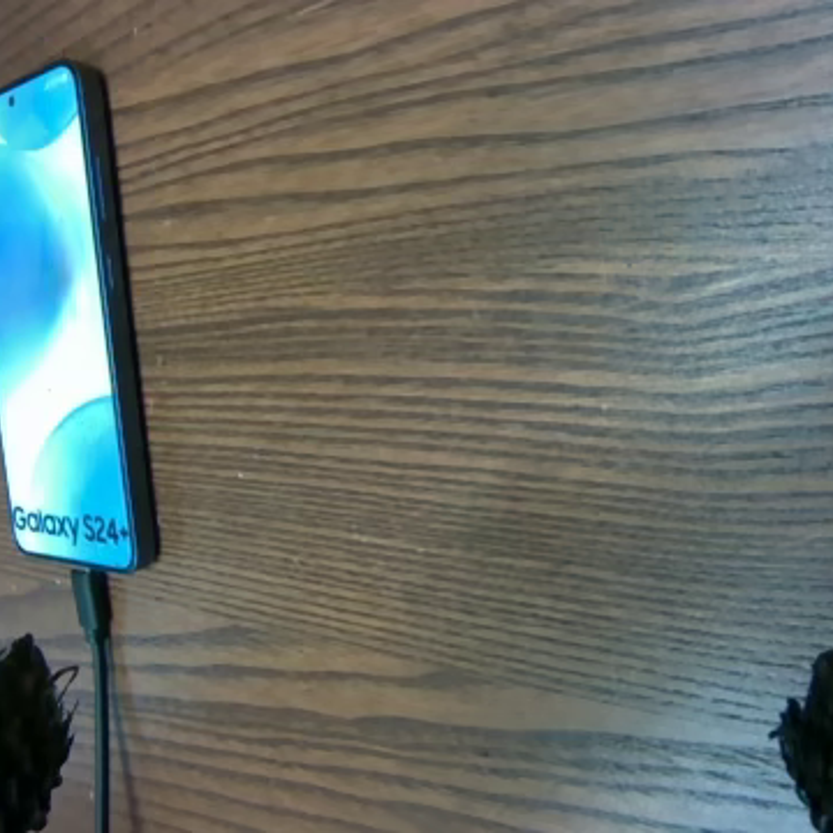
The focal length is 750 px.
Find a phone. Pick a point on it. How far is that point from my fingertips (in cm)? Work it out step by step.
Where the fingertips would meet: pixel (442, 688), depth ≈ 9.5 cm
Phone: pixel (31, 130), depth ≈ 23.3 cm
Forward = object depth − fingertip depth = 23.3 − 9.5 = 13.8 cm
Right of the fingertips ≈ -12.9 cm
Down from the fingertips ≈ -12.3 cm
Distance = √(forward² + right² + down²) = √(13.8² + (-12.9)² + (-12.3)²) = 22.5 cm
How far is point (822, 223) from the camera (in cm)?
13.0
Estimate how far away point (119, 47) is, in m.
0.220
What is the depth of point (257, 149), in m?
0.196
